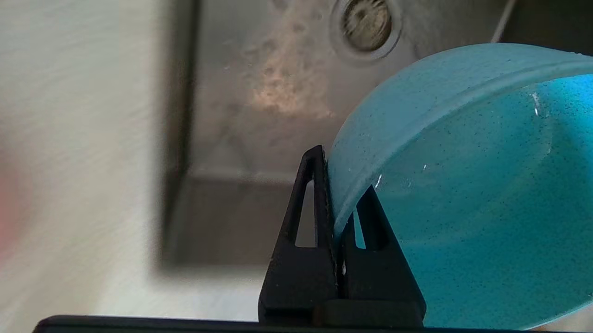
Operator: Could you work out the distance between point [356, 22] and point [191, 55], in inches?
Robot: I'd say 9.6 inches.
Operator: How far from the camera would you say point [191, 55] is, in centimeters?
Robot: Its depth is about 40.4 centimeters.
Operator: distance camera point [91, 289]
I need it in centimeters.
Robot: Approximately 26.7 centimeters.
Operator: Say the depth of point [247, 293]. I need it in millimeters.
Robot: Estimated at 320 millimeters.
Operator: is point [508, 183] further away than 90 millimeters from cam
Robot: Yes.
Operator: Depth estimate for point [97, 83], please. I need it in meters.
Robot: Somewhere near 0.207 meters.
